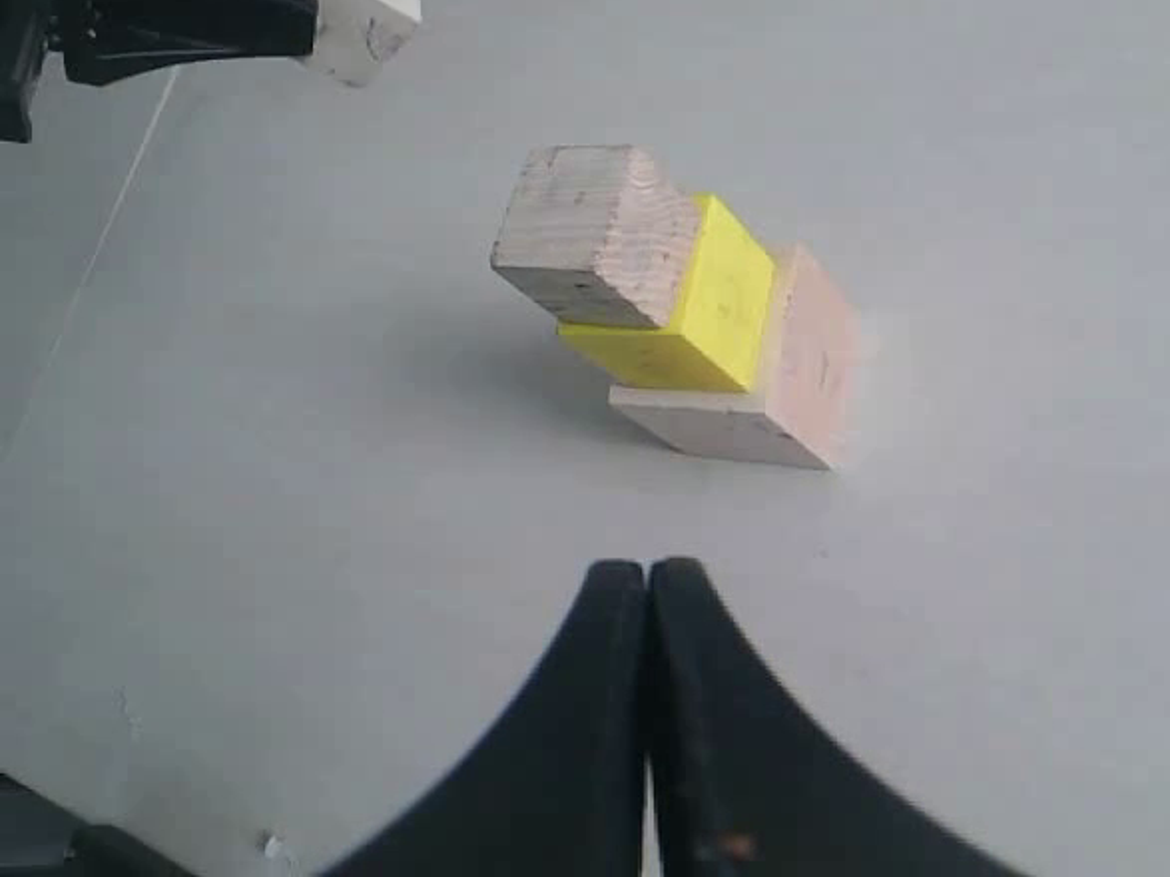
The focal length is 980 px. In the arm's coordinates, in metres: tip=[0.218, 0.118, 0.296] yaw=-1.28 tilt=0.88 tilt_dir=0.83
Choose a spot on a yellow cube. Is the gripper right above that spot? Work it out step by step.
Yellow cube: at (706, 349)
Going straight down, the gripper lands at: (1065, 715)
Offset right in the image ≈ -0.092 m
Offset up in the image ≈ 0.126 m
Image right, in the arm's axes = (cos(yaw), sin(yaw)) = (cos(-1.28), sin(-1.28)) = (0.287, -0.958)
Image up, in the arm's axes = (-sin(yaw), cos(yaw)) = (0.958, 0.287)
Move = offset right × image right + offset up × image up = -0.092 × (0.287, -0.958) + 0.126 × (0.958, 0.287) = (0.094, 0.124) m
Goal = tip + move = (0.218, 0.118) + (0.094, 0.124) = (0.312, 0.242) m
Length of the move = √(0.094² + 0.124²) = 0.156 m
Lined up (within 0.02 m)? 0.156 ≥ 0.02, so no
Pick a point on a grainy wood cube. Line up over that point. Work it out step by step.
Grainy wood cube: at (594, 240)
Going straight down, the gripper lands at: (1065, 715)
Offset right in the image ≈ -0.099 m
Offset up in the image ≈ 0.143 m
Image right, in the arm's axes = (cos(yaw), sin(yaw)) = (cos(-1.28), sin(-1.28)) = (0.287, -0.958)
Image up, in the arm's axes = (-sin(yaw), cos(yaw)) = (0.958, 0.287)
Move = offset right × image right + offset up × image up = -0.099 × (0.287, -0.958) + 0.143 × (0.958, 0.287) = (0.109, 0.136) m
Goal = tip + move = (0.218, 0.118) + (0.109, 0.136) = (0.327, 0.254) m
Length of the move = √(0.109² + 0.136²) = 0.174 m
Lined up already (within 0.02 m)? 0.174 ≥ 0.02, so no
